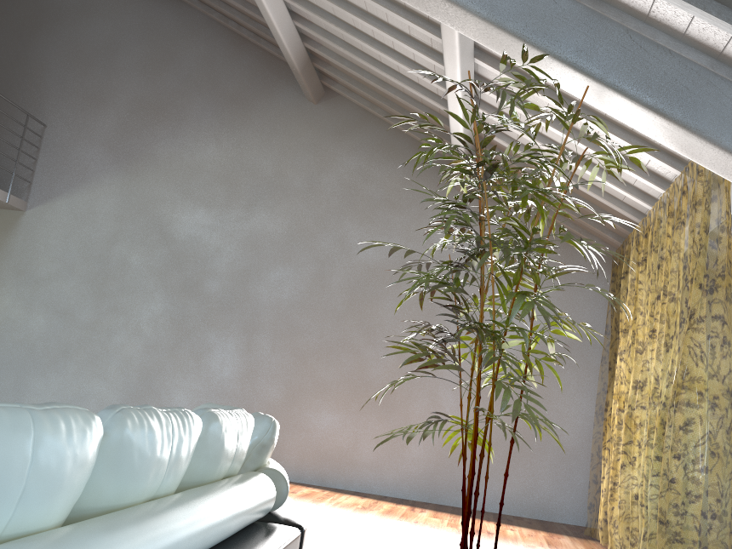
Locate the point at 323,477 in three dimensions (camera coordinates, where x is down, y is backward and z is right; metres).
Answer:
(2.05, -7.72, -0.43)

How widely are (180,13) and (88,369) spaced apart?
427 centimetres

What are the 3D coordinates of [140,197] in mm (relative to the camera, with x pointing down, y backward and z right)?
(-878, -8593, -2555)

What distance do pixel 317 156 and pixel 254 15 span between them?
1624 millimetres

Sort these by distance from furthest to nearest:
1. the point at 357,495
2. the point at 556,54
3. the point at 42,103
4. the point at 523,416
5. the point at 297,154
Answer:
the point at 42,103 > the point at 297,154 > the point at 357,495 > the point at 556,54 > the point at 523,416

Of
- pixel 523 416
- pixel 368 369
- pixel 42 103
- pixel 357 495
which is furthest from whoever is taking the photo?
pixel 42 103

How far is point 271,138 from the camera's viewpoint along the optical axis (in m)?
8.50

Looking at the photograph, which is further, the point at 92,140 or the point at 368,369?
the point at 92,140

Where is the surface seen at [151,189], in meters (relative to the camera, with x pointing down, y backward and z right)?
(-0.96, -8.59, -2.42)

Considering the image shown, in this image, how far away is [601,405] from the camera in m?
17.0

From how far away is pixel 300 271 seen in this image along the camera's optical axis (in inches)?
321

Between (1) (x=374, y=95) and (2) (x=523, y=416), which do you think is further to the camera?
(1) (x=374, y=95)

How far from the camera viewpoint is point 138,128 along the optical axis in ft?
28.7

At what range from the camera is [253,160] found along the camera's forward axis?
848cm

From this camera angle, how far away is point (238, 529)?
68.7 inches

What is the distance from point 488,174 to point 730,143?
1.19 metres

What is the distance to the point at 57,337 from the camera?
331 inches

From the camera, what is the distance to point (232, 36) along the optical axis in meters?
8.81

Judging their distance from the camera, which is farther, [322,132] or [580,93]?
[322,132]

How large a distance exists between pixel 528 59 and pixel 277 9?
142 inches

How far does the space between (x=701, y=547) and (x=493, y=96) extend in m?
8.69

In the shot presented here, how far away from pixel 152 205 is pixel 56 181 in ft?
4.02

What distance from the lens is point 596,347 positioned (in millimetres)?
7563
